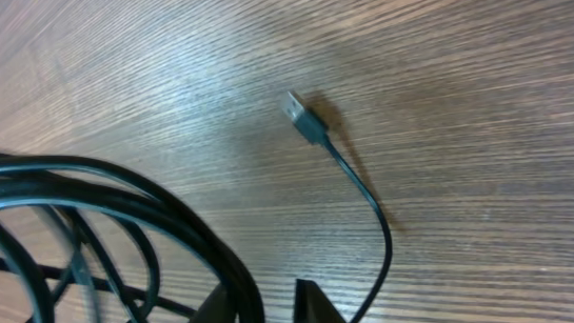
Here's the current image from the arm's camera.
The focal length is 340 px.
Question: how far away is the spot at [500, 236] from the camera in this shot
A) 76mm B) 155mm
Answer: B

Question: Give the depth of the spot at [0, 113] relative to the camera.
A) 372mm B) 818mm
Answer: A

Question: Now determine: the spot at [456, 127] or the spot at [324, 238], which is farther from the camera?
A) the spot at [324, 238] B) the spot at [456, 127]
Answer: A

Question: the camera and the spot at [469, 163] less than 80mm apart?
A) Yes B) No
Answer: B

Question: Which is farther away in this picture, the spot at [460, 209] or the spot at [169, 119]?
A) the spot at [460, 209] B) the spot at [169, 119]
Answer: B

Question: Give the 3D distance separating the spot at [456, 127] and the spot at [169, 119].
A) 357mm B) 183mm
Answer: B

